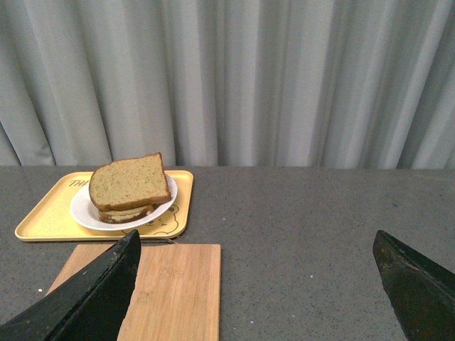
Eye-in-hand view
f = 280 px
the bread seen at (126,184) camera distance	51.3 centimetres
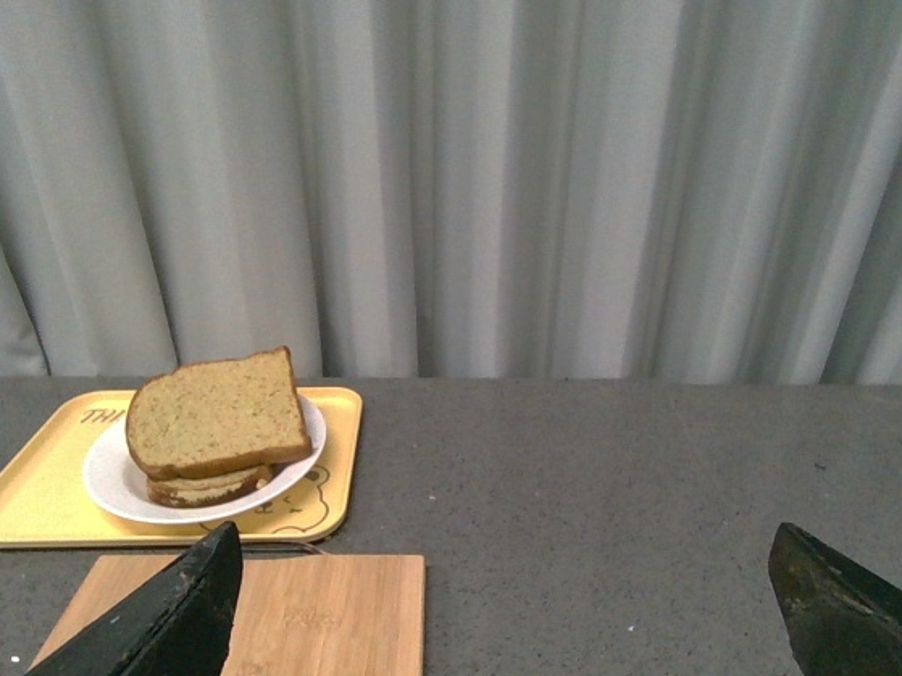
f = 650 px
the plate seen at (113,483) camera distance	51.9 centimetres
